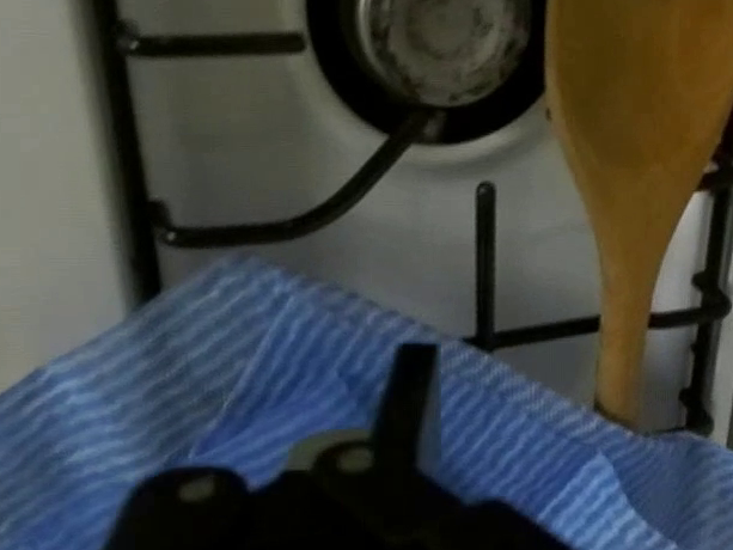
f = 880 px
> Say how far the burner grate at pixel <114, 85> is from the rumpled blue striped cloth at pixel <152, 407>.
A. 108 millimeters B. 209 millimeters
A
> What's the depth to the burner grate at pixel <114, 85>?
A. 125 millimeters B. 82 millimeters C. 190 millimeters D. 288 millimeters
D
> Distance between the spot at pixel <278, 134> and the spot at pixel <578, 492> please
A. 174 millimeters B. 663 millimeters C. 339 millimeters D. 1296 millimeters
A
